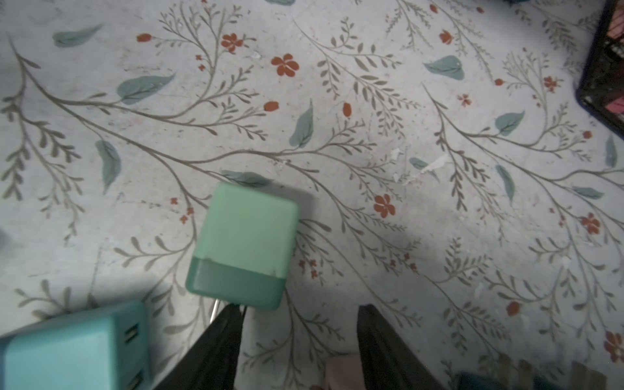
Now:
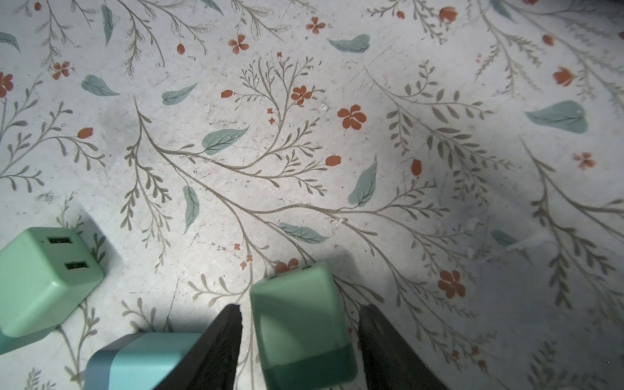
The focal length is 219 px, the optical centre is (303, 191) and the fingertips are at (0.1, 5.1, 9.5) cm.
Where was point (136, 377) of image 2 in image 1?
[48, 356]
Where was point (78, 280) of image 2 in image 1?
out of view
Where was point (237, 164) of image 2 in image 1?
[165, 113]
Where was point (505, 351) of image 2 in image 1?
[428, 252]
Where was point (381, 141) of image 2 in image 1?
[314, 87]
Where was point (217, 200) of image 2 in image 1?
[143, 153]
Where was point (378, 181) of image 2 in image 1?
[315, 123]
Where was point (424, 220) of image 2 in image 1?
[357, 155]
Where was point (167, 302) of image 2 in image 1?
[87, 277]
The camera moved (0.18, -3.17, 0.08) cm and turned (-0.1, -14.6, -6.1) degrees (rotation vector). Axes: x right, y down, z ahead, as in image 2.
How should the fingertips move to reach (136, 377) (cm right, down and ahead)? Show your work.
Same point in image 1: (48, 356)
Lens distortion: small
With the camera's turn undone = (48, 356) rotated by (0.1, 14.6, 6.1) degrees = (140, 301)
Shift in y = 301 - 377 = -76 px
Pixels from centre = 301 - 191 = 110 px
Depth = (focal length * move down - pixels from centre * move ahead) / shift = (219 * (-3.17) - 110 * 0.08) / (-76) = (-694.23 - 8.8) / (-76) = -703.03 / (-76) = 9.3 cm
Right of the camera ~ -7.1 cm
Down from the camera ~ 7.4 cm
Offset = (right, down, depth) - fingertips = (-7.1, 7.4, 9.3) - (0.1, 5.1, 9.5) = (-7.2, 2.3, -0.2) cm
Between the fingers? no
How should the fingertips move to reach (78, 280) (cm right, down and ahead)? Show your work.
Same point in image 1: out of view, so can't triangulate
Depth by eye ~ 11.7 cm
Right of the camera ~ -12.0 cm
Down from the camera ~ 4.5 cm
Offset = (right, down, depth) - fingertips = (-12.0, 4.5, 11.7) - (0.1, 5.1, 9.5) = (-12.1, -0.6, 2.2) cm
Between the fingers? no
